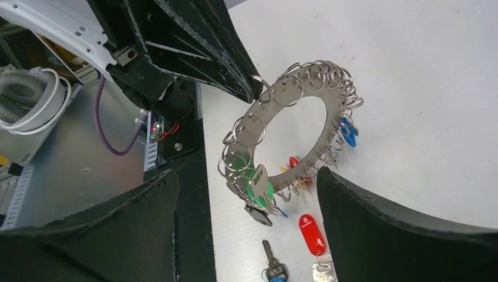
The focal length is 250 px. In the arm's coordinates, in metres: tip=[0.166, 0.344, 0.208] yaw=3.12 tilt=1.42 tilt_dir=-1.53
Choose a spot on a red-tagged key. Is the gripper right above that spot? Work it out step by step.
Red-tagged key: at (310, 230)
Going straight down, the gripper lands at: (309, 232)
Offset right in the picture ≈ 0.001 m
Offset up in the picture ≈ 0.002 m
Picture right, in the arm's axes = (cos(yaw), sin(yaw)) = (cos(3.12), sin(3.12)) = (-1.000, 0.022)
Picture up, in the arm's axes = (-sin(yaw), cos(yaw)) = (-0.022, -1.000)
Move = offset right · picture right + offset up · picture up = 0.001 · (-1.000, 0.022) + 0.002 · (-0.022, -1.000) = (-0.001, -0.002) m
Goal = tip + move = (0.166, 0.344) + (-0.001, -0.002) = (0.165, 0.342) m
Distance to move = √((-0.001)² + (-0.002)²) = 0.002 m
Lined up (within 0.02 m)? 0.002 < 0.02, so yes
